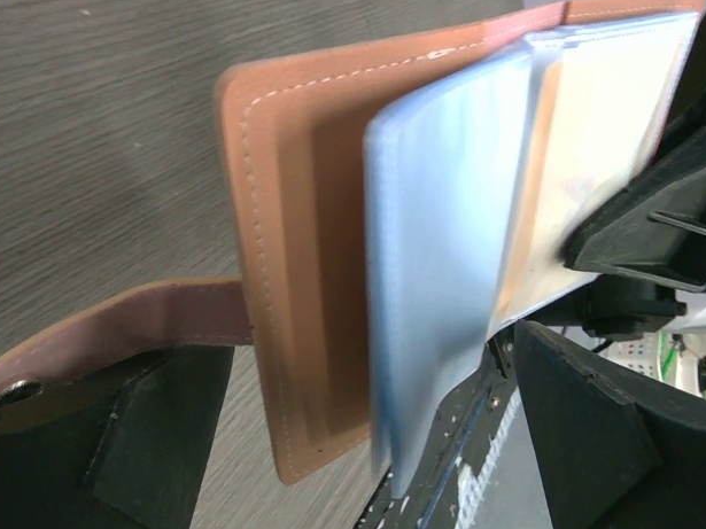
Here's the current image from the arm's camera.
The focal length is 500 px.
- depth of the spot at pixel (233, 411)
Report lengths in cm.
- 24.4 cm
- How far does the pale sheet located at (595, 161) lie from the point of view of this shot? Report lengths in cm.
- 14.0 cm
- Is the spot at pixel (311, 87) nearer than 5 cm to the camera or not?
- nope
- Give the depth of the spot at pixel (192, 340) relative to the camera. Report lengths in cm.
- 10.3 cm
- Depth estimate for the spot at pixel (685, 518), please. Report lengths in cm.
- 6.4 cm
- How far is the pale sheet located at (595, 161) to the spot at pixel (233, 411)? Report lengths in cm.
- 19.4 cm
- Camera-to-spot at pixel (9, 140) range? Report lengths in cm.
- 17.8 cm
